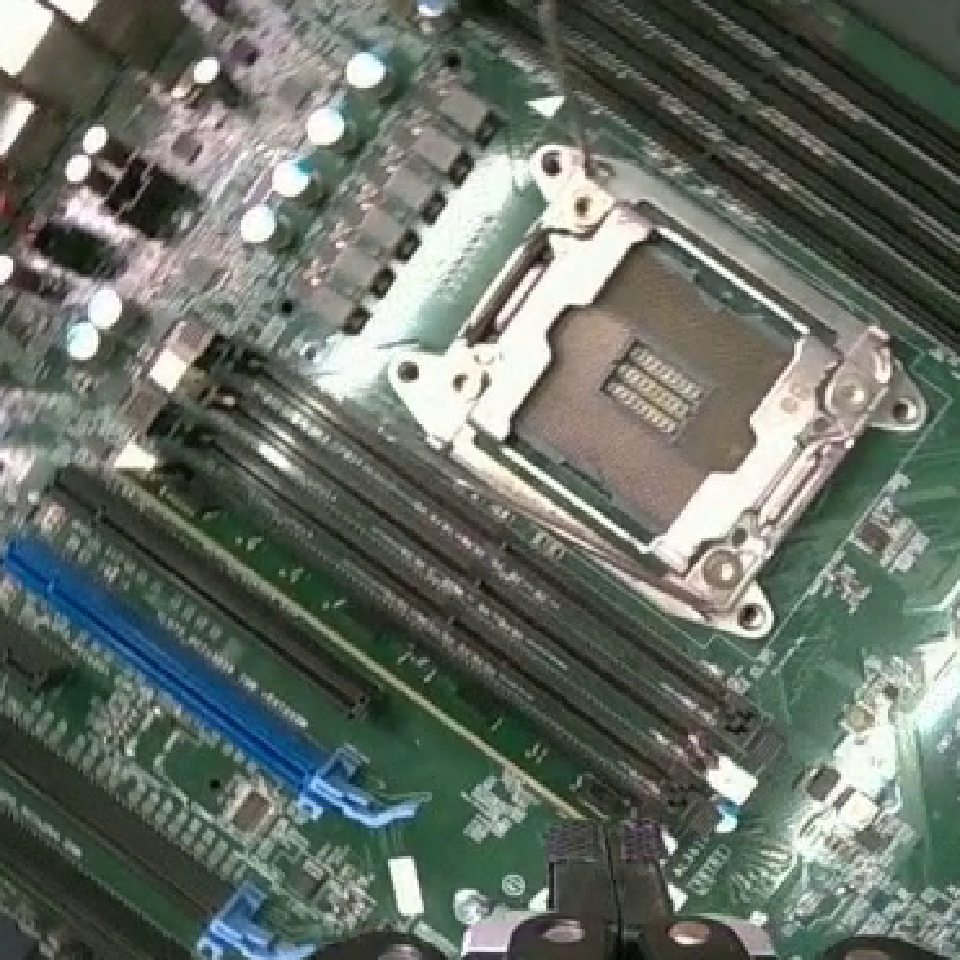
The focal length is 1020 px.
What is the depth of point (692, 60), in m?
0.220
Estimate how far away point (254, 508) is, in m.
0.235
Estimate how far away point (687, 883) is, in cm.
23.1
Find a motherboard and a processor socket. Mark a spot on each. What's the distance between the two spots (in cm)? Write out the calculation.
Motherboard: at (487, 417), depth ~ 22.4 cm
Processor socket: at (650, 384), depth ~ 22.5 cm
Gap across the image ~ 3.7 cm
Depth gap = 22.5 - 22.4 = 0.1 cm
Total distance = sqrt(gap across the image**2 + depth gap**2) = sqrt(3.7**2 + 0.1**2) = 3.7 cm
